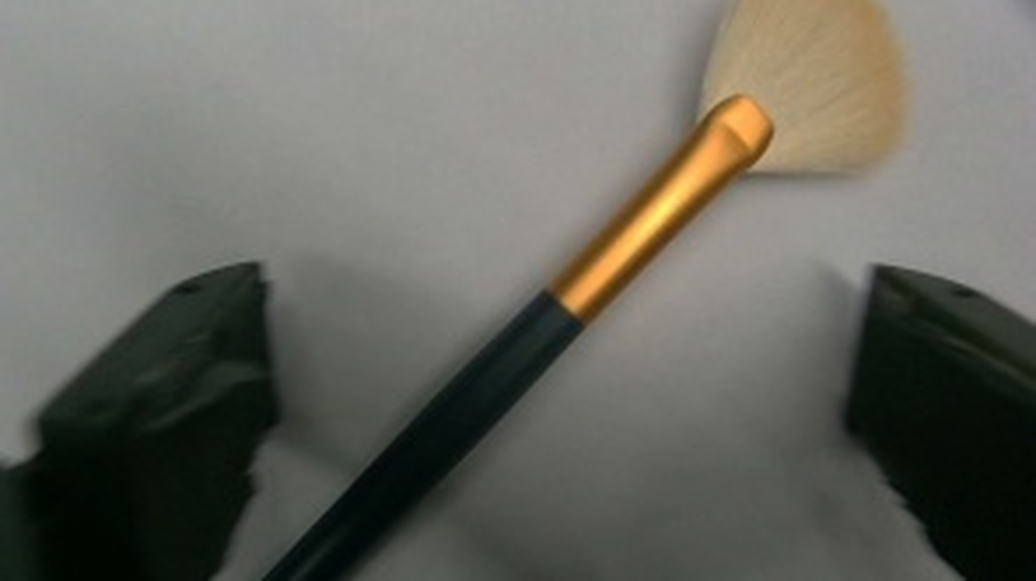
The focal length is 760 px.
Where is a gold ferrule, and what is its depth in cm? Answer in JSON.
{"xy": [722, 145], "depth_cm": 9.7}
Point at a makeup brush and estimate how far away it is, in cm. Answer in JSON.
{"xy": [803, 92], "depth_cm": 10.2}
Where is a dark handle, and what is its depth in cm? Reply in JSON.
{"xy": [470, 404], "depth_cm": 9.7}
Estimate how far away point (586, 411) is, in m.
0.10
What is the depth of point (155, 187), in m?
0.10
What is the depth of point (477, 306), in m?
0.10
